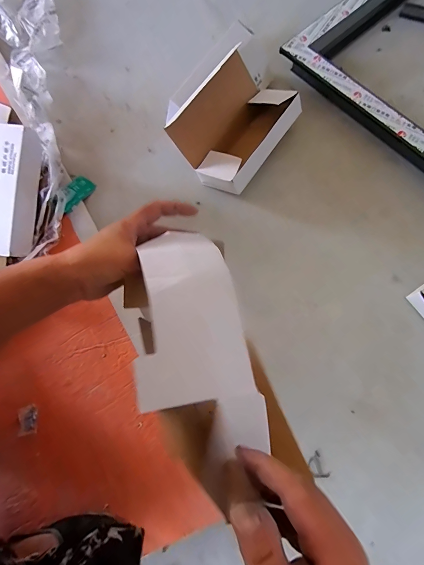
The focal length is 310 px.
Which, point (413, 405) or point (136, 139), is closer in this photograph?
point (413, 405)

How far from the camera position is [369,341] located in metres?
0.501

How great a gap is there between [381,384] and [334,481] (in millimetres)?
164

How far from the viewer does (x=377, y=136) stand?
603 mm

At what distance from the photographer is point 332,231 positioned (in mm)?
577

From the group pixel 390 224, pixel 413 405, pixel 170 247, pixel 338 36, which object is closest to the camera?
pixel 170 247

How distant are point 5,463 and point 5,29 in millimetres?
910

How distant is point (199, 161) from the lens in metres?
0.575

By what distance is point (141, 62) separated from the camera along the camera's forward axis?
683 mm

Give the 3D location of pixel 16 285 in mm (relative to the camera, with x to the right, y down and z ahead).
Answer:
(-179, 3, 285)

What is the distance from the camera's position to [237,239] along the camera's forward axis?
580 mm

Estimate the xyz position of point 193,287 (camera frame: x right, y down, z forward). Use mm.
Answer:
(-17, 5, 286)

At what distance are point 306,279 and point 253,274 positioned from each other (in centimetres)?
9.5

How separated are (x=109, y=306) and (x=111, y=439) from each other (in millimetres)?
206

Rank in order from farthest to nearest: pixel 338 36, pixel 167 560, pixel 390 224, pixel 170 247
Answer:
pixel 338 36 → pixel 390 224 → pixel 167 560 → pixel 170 247

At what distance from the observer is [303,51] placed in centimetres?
61.4

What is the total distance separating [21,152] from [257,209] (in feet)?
1.373

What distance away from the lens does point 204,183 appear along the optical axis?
0.593 metres

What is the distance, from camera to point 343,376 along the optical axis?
491 mm

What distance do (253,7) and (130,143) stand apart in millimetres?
496

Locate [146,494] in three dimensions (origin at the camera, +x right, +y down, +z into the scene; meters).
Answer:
(-0.093, 0.301, 0.444)

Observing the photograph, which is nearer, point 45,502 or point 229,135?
point 45,502

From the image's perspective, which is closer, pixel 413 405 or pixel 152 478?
pixel 152 478
